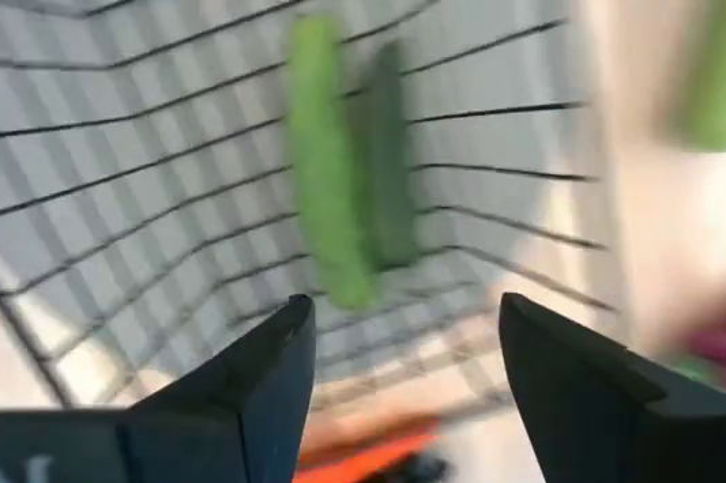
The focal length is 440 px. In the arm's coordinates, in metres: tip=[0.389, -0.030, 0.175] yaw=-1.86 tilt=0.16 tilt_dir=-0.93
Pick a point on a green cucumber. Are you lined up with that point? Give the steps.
Green cucumber: pixel (327, 177)
Going straight down, the gripper lands at: (350, 219)
Offset right in the image: about -0.013 m
Offset up in the image: about 0.023 m
Image right, in the arm's axes = (cos(yaw), sin(yaw)) = (cos(-1.86), sin(-1.86)) = (-0.285, -0.958)
Image up, in the arm's axes = (-sin(yaw), cos(yaw)) = (0.958, -0.285)
Move = offset right * image right + offset up * image up = -0.013 * (-0.285, -0.958) + 0.023 * (0.958, -0.285) = (0.026, 0.006) m
New position = tip + move = (0.389, -0.030) + (0.026, 0.006) = (0.415, -0.024) m
Length of the move = sqrt(0.026^2 + 0.006^2) = 0.027 m
Lined up (within 0.02 m)? 0.027 >= 0.02, so no
